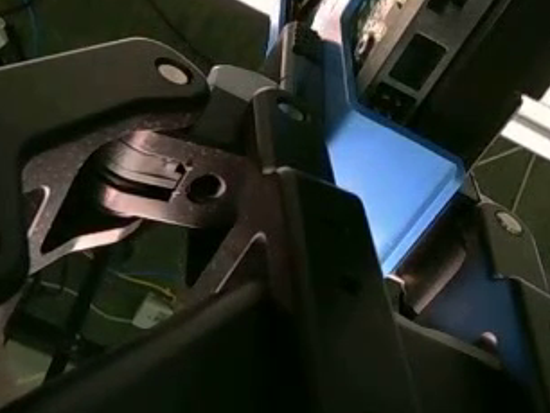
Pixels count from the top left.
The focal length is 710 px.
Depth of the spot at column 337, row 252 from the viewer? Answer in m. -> Approximately 0.088 meters.
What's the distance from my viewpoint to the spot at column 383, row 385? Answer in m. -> 0.075 meters from the camera.
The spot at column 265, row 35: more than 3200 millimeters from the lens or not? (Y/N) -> N
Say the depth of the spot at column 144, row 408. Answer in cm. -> About 6.8 centimeters.
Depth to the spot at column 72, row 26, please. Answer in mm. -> The depth is 1371 millimeters.
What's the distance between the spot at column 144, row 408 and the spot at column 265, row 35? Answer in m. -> I'd say 1.349 meters.
